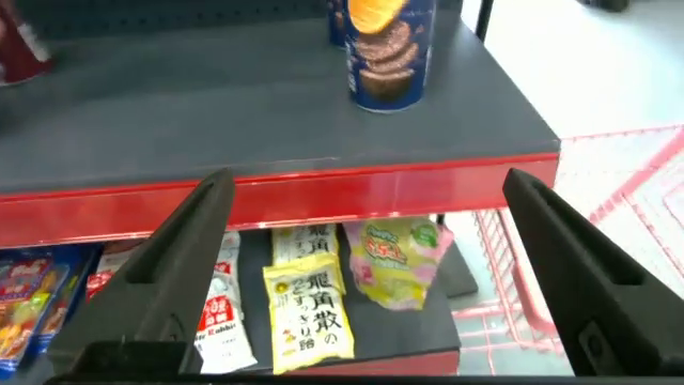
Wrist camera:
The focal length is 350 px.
What's the depth to the spot at (x=288, y=210) in cm? Reply in plain English.
The spot at (x=288, y=210) sits about 26.7 cm away.
Estimate the extra distance from the camera to the spot at (x=498, y=147) compared with the spot at (x=137, y=272). (Unit: cm) Reply in plain English.
It's 17.3 cm farther away.
Which is nearest the camera out of the spot at (x=516, y=98) and the cart at (x=631, y=183)? Reply in plain English.
It looks like the spot at (x=516, y=98) is nearer.
Tell me: the spot at (x=66, y=107) or the spot at (x=388, y=52), which is nearer the camera? Reply in plain English.
The nearer one is the spot at (x=388, y=52).
Say the depth of the spot at (x=88, y=142). (Unit: cm) Reply in plain English.
Somewhere near 29.9 cm.
The spot at (x=516, y=98) is how far from the cart at (x=631, y=183) in cm? Reply in plain English.
Estimated: 58.2 cm.
